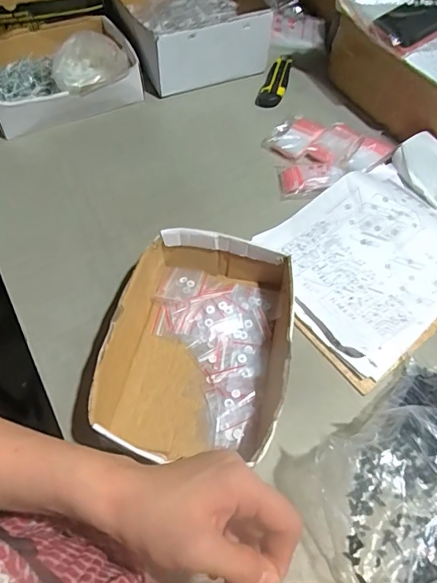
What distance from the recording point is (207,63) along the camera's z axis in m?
0.72

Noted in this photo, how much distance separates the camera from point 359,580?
411 millimetres

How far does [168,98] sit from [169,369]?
1.554ft

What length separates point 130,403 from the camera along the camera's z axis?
479mm

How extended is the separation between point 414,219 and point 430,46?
0.936ft

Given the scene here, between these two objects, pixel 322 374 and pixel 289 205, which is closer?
pixel 322 374

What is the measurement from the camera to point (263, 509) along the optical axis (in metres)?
0.29

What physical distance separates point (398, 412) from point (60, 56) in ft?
2.29

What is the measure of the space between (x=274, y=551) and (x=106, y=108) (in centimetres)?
66.0

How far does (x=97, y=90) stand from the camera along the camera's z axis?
0.67m

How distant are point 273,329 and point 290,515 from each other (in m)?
0.25

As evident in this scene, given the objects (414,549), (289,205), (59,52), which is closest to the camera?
(414,549)

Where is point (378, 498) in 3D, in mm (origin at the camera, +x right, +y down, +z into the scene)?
(158, 203, 444)

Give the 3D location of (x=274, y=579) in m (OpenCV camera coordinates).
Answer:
(0.035, 0.180, 0.286)

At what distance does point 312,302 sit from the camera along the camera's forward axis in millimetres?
550

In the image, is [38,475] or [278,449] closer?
[38,475]

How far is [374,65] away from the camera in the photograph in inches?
26.58

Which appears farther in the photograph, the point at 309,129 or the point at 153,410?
the point at 309,129

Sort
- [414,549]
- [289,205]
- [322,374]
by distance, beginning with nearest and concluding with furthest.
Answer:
[414,549]
[322,374]
[289,205]

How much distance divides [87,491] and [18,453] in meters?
0.06

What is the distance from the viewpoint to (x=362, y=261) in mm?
577

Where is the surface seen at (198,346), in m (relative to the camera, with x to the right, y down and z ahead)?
(-0.023, 0.063, 0.518)

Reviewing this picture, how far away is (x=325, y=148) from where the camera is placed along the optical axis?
0.67m
